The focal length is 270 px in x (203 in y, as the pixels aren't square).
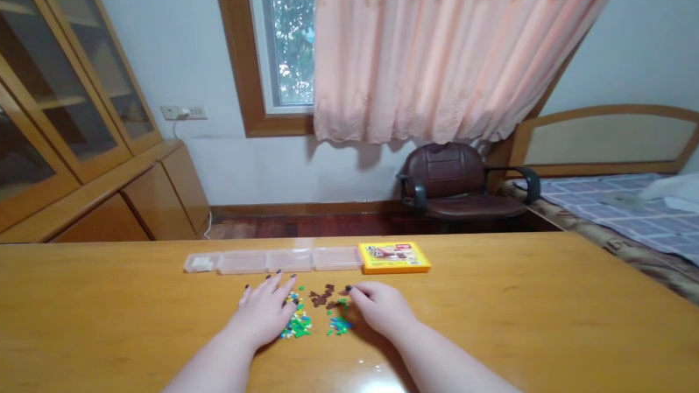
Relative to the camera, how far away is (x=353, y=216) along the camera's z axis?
189.2cm

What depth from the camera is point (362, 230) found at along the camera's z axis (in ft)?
5.955

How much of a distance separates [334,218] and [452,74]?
3.758ft

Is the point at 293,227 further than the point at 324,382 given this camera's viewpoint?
Yes

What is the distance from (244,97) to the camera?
152.9 centimetres

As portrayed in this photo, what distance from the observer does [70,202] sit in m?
0.745

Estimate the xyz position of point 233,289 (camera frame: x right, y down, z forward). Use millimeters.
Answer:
(-218, 232, 460)

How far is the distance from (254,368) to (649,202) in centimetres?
196.4

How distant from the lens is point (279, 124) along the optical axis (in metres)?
1.619

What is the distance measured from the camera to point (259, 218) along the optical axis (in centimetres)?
191.7

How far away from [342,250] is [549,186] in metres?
1.624

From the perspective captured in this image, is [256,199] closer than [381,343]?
No

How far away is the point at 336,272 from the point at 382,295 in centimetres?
15.9

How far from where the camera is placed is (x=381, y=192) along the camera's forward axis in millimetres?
1963

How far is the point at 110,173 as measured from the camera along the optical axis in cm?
100.0

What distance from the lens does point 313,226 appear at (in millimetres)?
1871

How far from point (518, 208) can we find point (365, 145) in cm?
93.5

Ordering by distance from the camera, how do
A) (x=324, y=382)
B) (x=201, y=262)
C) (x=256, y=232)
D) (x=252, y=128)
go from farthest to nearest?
(x=256, y=232) > (x=252, y=128) > (x=201, y=262) > (x=324, y=382)

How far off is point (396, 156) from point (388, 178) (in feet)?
0.612

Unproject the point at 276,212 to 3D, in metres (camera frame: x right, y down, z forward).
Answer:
(-0.526, 0.149, 1.937)

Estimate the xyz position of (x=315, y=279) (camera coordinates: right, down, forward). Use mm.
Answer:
(-62, 209, 490)

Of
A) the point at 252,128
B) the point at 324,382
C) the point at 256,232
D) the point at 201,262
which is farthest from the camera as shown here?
the point at 256,232

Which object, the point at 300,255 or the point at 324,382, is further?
the point at 300,255
